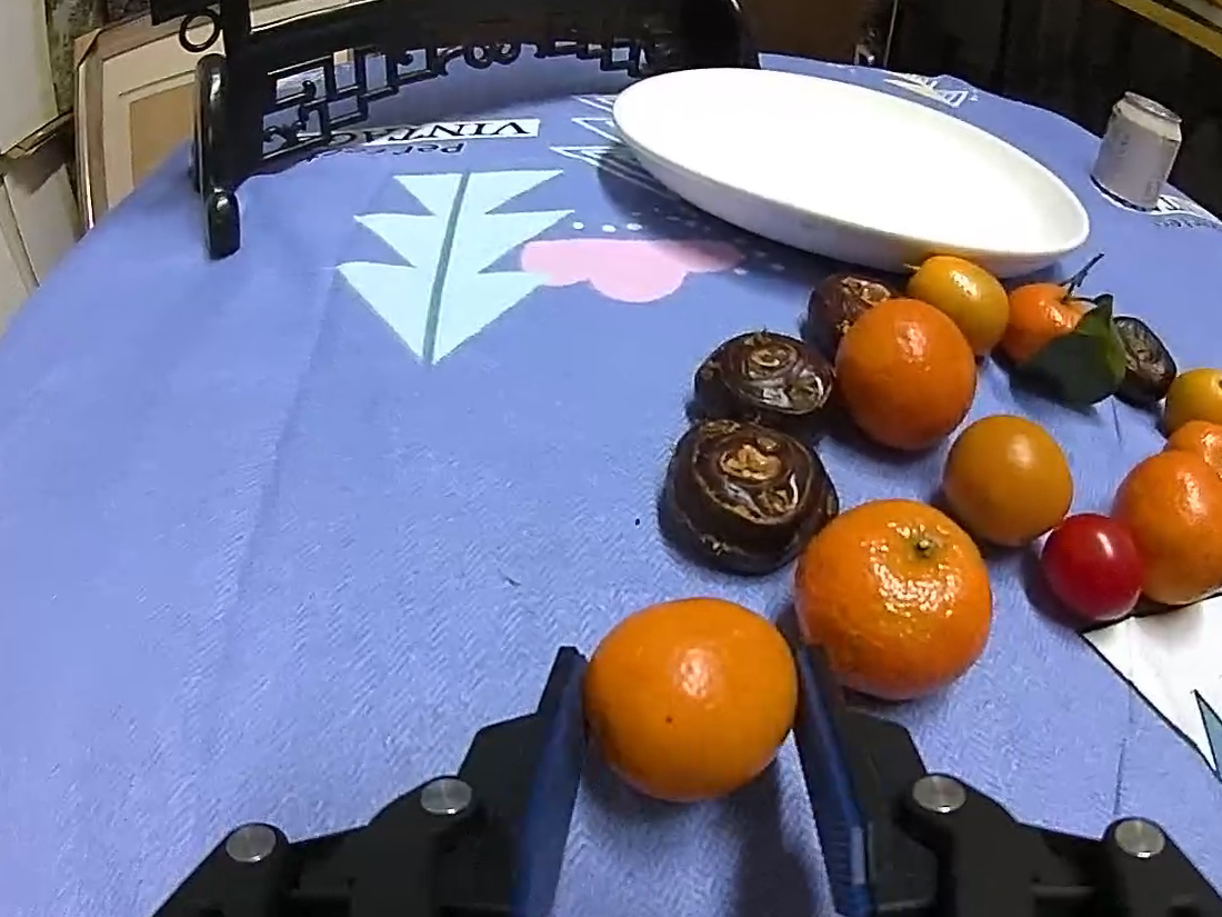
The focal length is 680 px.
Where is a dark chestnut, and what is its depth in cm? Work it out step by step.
Location: (745, 492)
Edges: (724, 568), (774, 430)
Size in the image = √((774 − 724)² + (568 − 430)²) = 147 px
Real size ≈ 3.8 cm
Depth = focal length × real size / size in the image = 680 × 3.8 / 147 = 17.6 cm
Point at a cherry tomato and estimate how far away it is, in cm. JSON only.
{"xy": [1091, 557], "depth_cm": 15.7}
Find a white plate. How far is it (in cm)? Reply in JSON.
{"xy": [825, 166], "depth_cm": 35.2}
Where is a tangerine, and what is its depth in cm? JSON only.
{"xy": [893, 588], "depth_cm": 13.2}
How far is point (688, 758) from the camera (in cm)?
10.2
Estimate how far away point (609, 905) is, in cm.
11.2
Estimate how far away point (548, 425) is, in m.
0.196
